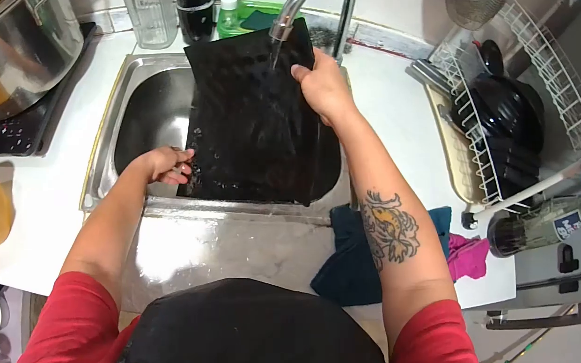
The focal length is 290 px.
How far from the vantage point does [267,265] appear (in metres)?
0.40

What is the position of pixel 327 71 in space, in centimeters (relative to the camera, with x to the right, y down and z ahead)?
(4.6, -12.7, 31.8)

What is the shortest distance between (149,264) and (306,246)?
0.761ft

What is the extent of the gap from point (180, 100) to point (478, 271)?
0.72 m

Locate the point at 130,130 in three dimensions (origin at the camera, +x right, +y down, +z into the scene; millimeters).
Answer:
(-333, -118, 542)

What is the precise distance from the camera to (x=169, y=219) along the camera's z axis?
397 mm

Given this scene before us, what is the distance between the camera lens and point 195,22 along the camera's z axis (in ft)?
1.63

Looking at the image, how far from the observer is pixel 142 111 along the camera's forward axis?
544mm

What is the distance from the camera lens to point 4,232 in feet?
0.99

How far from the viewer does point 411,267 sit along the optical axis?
0.878 ft

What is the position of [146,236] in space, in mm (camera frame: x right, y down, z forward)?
(-210, 77, 380)

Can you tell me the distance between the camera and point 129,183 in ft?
1.20

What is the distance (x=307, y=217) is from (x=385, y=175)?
6.83 inches

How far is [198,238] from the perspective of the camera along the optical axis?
0.39 meters

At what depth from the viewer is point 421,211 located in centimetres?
29.0

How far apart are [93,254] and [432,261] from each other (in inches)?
14.49
